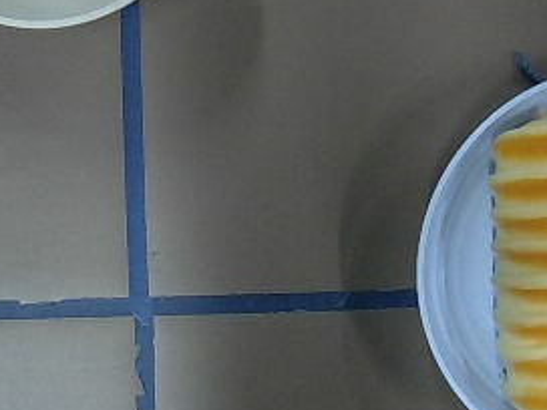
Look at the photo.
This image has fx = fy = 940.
- How far apart are the surface at x=232, y=185 and the surface at x=181, y=75 in real space, point to point, in millimetres?
= 60
- What's the camera depth reading for the surface at x=505, y=85, in millimetres?
= 481
- Check whether the distance from the camera to the surface at x=465, y=155 is below 1100 millimetres. Write 1 for yes and 0 for no.
= 1
- Give me the range from the camera to the surface at x=181, y=75. Use millimetres.
= 467
